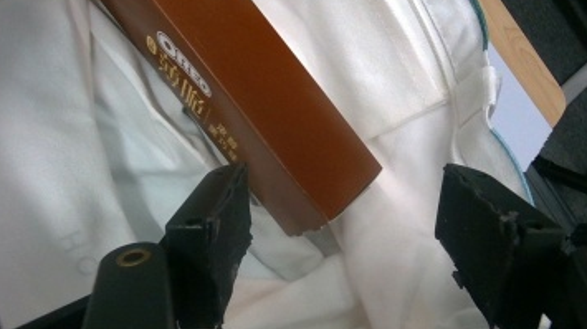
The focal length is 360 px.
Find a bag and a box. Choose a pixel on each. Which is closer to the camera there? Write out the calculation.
Bag: pixel (40, 181), depth: about 15.0 cm
Box: pixel (240, 81), depth: about 17.5 cm
Comparison: 15.0 < 17.5
Closer: bag
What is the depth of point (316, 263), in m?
0.23
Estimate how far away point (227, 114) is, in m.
0.18
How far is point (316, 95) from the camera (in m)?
0.19
